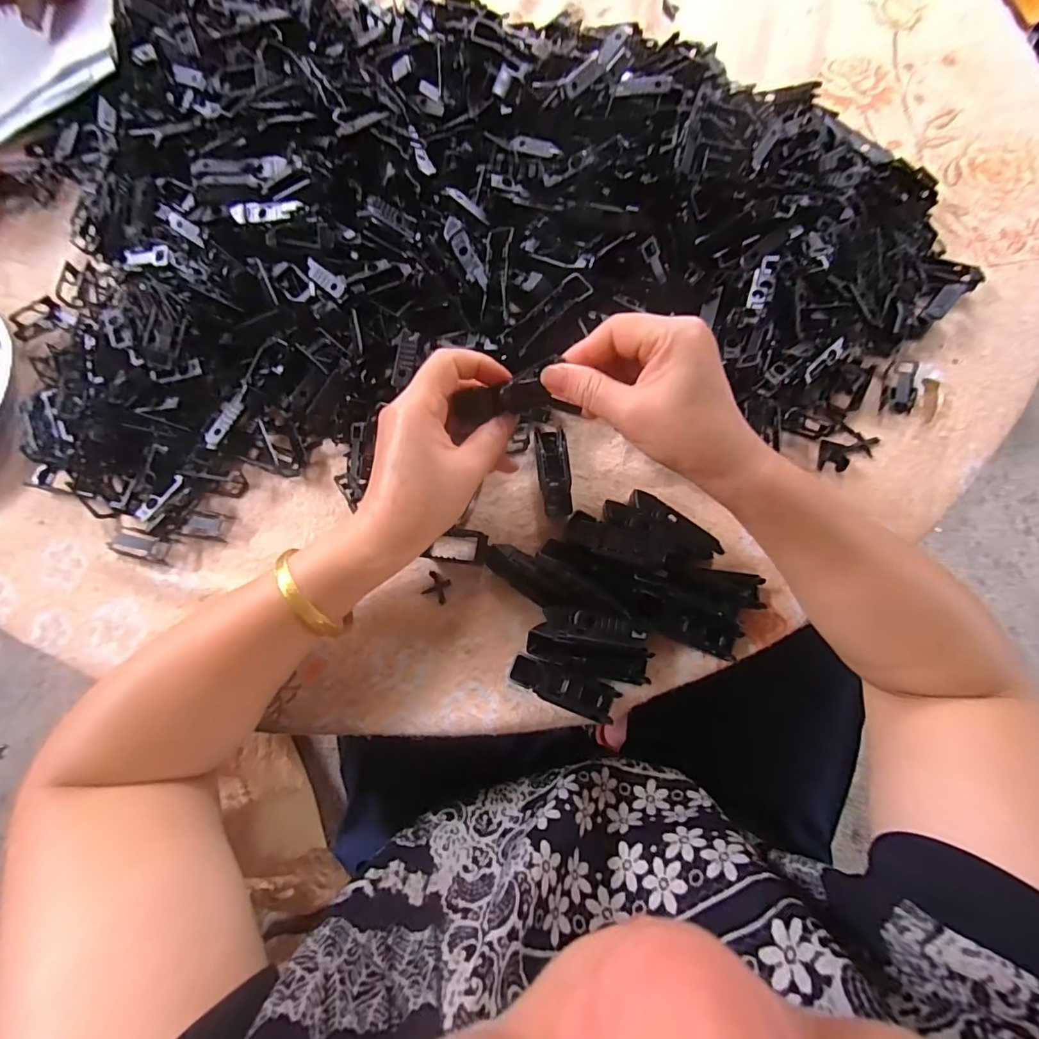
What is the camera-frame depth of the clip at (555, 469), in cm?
31.9
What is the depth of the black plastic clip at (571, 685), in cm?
28.4
